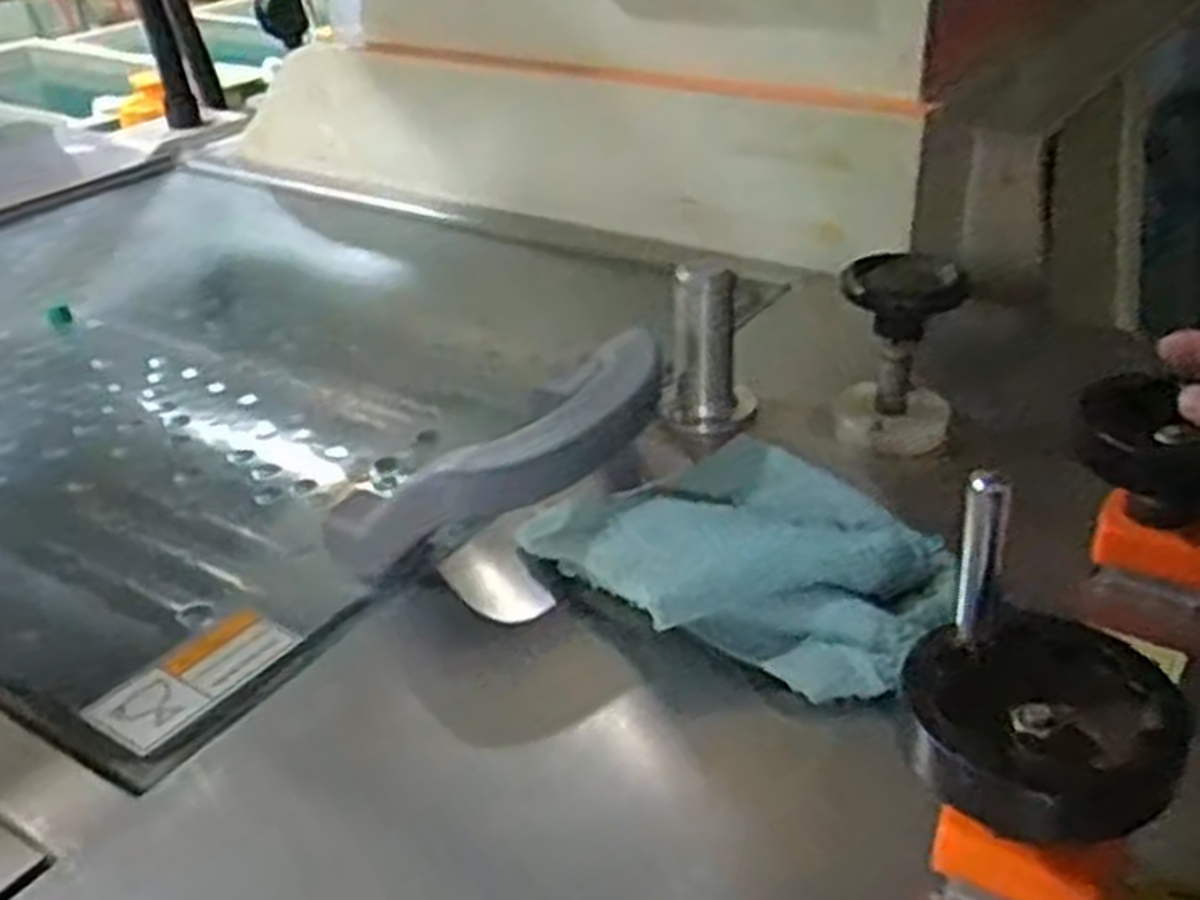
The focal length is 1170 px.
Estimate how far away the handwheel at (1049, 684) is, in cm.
41.0
